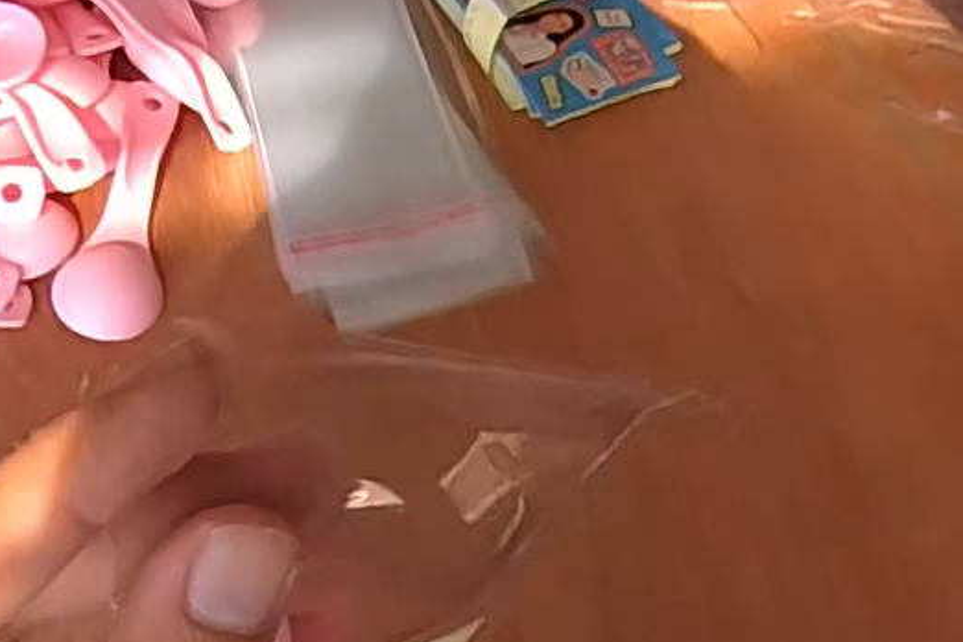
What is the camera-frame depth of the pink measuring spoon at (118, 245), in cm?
39.6
